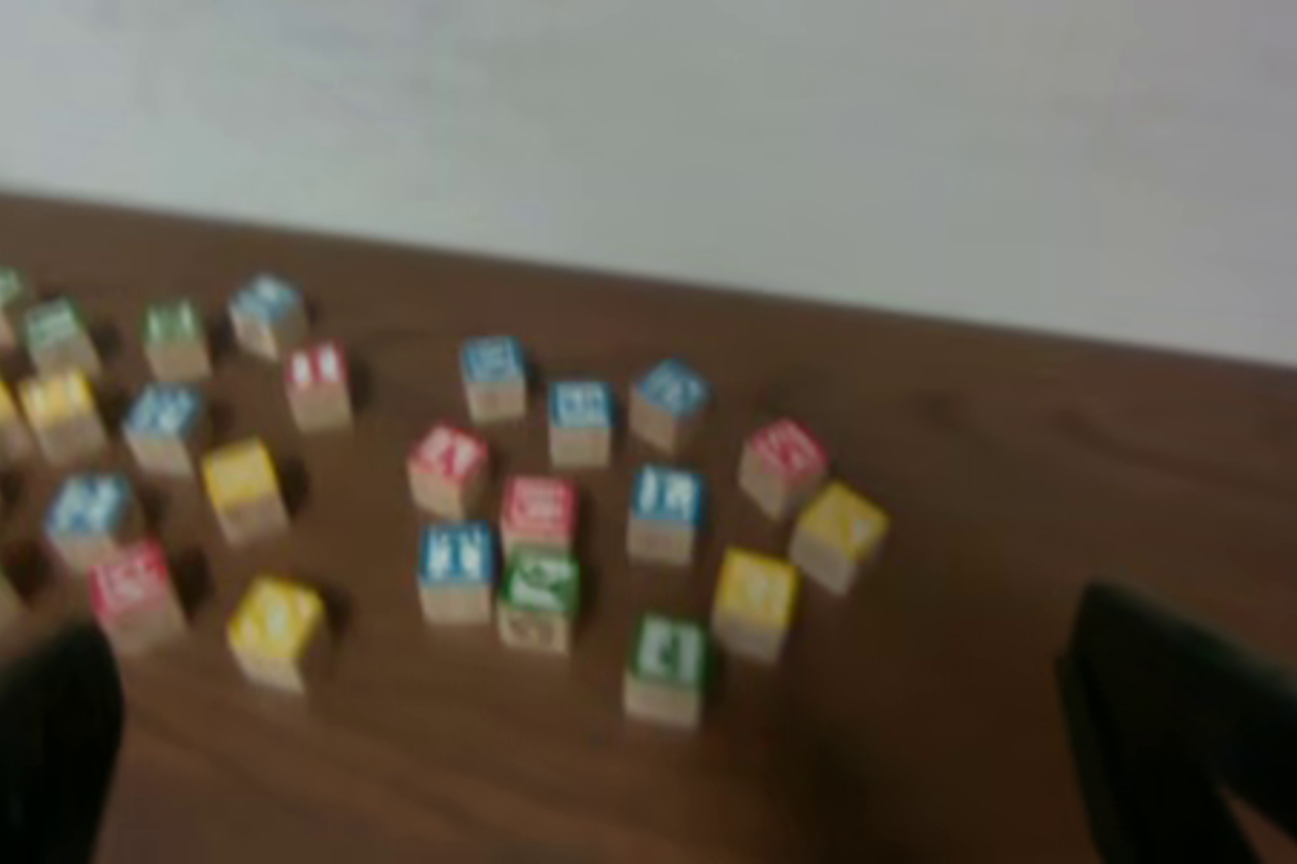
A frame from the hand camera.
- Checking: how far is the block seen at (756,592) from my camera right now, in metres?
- 0.398 m
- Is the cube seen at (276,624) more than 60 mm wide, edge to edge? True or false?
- false
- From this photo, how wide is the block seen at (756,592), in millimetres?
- 31 mm
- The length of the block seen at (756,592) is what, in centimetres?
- 4.4 cm
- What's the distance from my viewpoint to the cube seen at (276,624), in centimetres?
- 38.4 cm
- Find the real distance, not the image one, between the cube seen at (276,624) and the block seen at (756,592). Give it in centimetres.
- 20.1 cm
